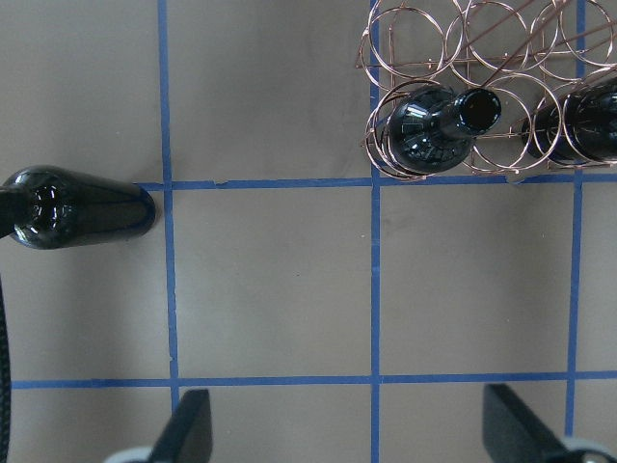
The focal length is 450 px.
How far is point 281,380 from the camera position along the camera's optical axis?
1.781ft

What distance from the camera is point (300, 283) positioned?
532 mm

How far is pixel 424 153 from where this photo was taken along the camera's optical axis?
1.161ft

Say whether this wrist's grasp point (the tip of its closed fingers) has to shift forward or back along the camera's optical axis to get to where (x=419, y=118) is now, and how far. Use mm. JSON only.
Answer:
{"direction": "forward", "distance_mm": 182}

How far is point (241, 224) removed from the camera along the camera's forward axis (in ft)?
1.727

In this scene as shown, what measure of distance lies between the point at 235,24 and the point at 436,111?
29.4 centimetres

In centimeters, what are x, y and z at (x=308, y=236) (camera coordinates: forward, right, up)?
(52.8, -0.8, -1.0)

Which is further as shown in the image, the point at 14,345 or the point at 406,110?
the point at 14,345

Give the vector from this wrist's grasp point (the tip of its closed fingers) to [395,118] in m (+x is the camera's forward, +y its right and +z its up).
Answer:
(0.205, 0.056, 0.150)

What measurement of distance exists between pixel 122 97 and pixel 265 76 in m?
0.167

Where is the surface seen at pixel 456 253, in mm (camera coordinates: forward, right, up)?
(528, 168, -29)

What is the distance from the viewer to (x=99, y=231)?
0.390 metres

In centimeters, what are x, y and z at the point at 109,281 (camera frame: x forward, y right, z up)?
(53.3, -24.5, -6.3)

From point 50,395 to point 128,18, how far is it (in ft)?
1.513

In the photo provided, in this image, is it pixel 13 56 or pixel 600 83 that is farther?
pixel 13 56

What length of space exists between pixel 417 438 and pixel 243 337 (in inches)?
9.80

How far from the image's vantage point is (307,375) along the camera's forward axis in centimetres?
54.2

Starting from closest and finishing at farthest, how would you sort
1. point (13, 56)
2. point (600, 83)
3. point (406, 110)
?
point (406, 110)
point (600, 83)
point (13, 56)

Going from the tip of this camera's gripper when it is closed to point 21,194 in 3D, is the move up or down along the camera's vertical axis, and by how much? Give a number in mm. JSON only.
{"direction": "up", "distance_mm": 85}

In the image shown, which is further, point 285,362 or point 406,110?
point 285,362

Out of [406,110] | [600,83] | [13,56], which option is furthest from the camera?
[13,56]

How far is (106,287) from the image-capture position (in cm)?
53.3

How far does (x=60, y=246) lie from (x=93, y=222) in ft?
0.117

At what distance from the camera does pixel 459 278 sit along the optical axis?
0.531 meters

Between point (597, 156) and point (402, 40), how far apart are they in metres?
0.241

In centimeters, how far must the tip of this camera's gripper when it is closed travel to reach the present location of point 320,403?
41.5

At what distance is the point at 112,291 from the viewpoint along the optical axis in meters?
0.534
